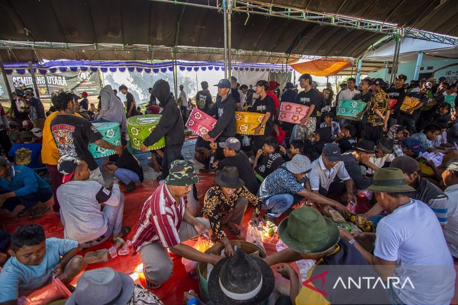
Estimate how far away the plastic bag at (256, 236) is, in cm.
294.1
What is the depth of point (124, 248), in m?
2.736
